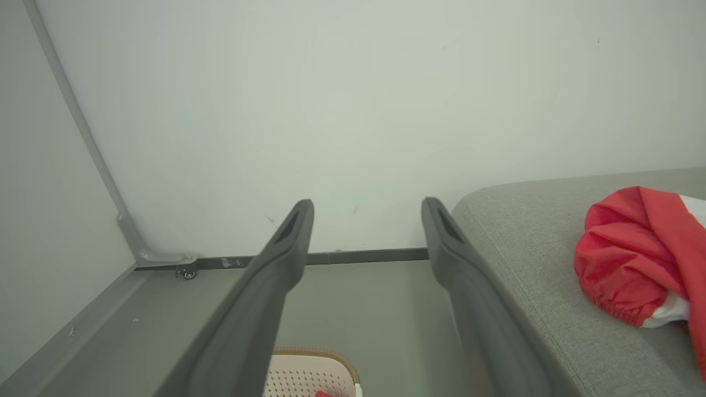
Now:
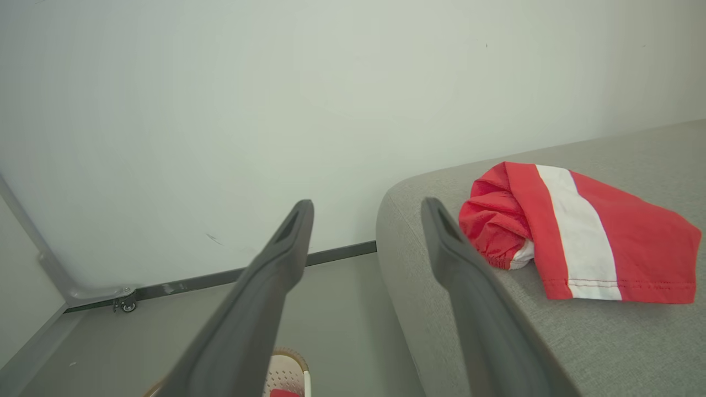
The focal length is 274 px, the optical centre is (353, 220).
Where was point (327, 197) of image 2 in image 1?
[391, 195]
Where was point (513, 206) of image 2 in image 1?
[656, 247]
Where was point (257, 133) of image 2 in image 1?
[329, 122]
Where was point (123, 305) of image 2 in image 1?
[185, 272]
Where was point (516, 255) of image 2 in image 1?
[657, 312]
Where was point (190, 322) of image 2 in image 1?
hidden
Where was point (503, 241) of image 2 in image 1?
[640, 291]
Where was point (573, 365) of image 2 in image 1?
out of view
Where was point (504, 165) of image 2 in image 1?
[638, 191]
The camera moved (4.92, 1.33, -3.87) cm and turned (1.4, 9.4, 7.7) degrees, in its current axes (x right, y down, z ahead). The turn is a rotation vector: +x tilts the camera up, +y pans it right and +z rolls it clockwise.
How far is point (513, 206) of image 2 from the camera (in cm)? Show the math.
Match in image 1: (656, 247)
Lens distortion: too large to triangulate
Depth by eye ≈ 32.5 cm
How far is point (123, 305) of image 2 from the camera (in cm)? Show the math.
Match in image 1: (185, 272)
Lens distortion: small
With the camera's turn undone = (185, 272) rotated by (-1.4, -9.4, -7.7) degrees = (125, 314)
Disparity in y = 314 − 305 = 9 px, too small to triangulate
Depth by eye ≈ 88.4 cm
